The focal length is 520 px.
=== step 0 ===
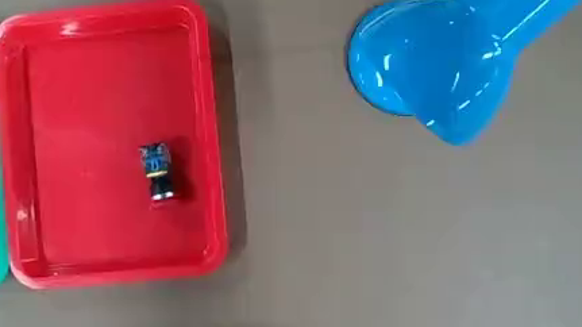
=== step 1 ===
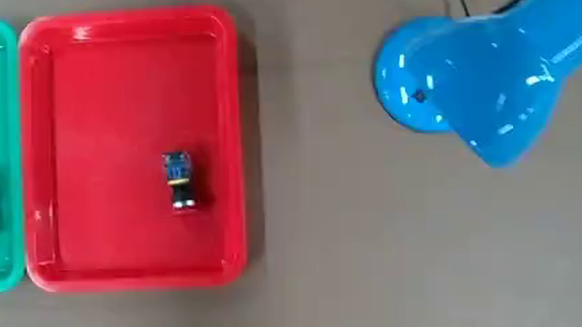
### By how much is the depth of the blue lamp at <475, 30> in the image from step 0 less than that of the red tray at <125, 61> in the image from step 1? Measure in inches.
13.1 inches

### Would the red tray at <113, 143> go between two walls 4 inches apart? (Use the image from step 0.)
nope

